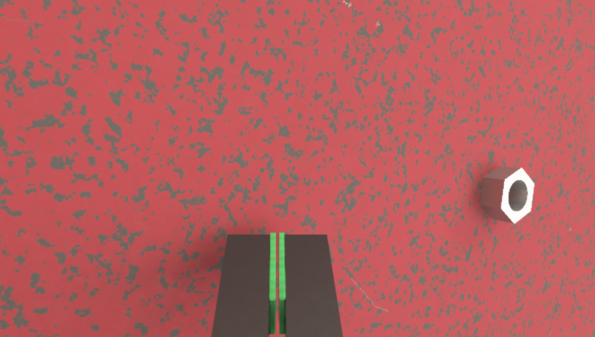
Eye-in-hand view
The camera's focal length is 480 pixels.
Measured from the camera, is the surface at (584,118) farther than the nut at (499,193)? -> yes
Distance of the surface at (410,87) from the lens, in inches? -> 6.7 in or so.
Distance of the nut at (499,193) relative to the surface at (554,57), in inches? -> Roughly 2.9 in in a straight line.
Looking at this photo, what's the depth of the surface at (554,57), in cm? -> That's 21.5 cm.
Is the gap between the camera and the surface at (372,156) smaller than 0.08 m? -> no
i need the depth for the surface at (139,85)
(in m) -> Looks like 0.121 m.
